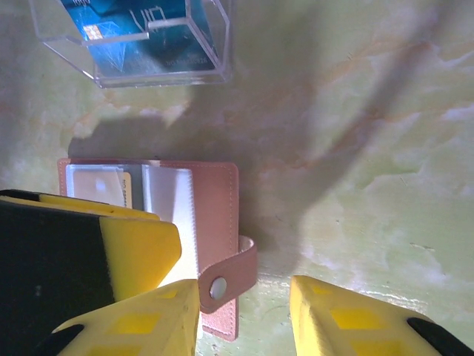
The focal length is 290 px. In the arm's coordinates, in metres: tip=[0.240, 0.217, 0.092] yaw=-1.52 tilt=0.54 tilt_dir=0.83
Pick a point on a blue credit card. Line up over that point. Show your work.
Blue credit card: at (137, 30)
Spot straight below the gripper: (297, 232)
Error right in the image ~ -0.082 m
Error up in the image ~ 0.118 m
Image right, in the arm's axes = (cos(yaw), sin(yaw)) = (cos(-1.52), sin(-1.52)) = (0.051, -0.999)
Image up, in the arm's axes = (-sin(yaw), cos(yaw)) = (0.999, 0.051)
Move = error right * image right + error up * image up = -0.082 * (0.051, -0.999) + 0.118 * (0.999, 0.051) = (0.114, 0.088) m
Goal = tip + move = (0.240, 0.217) + (0.114, 0.088) = (0.354, 0.305) m
Length of the move = sqrt(0.114**2 + 0.088**2) = 0.144 m
Already lined up (within 0.02 m)? 0.144 >= 0.02, so no
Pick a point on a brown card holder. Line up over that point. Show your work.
Brown card holder: at (218, 200)
Spot straight below the gripper: (297, 232)
Error right in the image ~ -0.045 m
Error up in the image ~ 0.019 m
Image right, in the arm's axes = (cos(yaw), sin(yaw)) = (cos(-1.52), sin(-1.52)) = (0.051, -0.999)
Image up, in the arm's axes = (-sin(yaw), cos(yaw)) = (0.999, 0.051)
Move = error right * image right + error up * image up = -0.045 * (0.051, -0.999) + 0.019 * (0.999, 0.051) = (0.017, 0.046) m
Goal = tip + move = (0.240, 0.217) + (0.017, 0.046) = (0.257, 0.263) m
Length of the move = sqrt(0.017**2 + 0.046**2) = 0.049 m
Already lined up (within 0.02 m)? 0.049 >= 0.02, so no
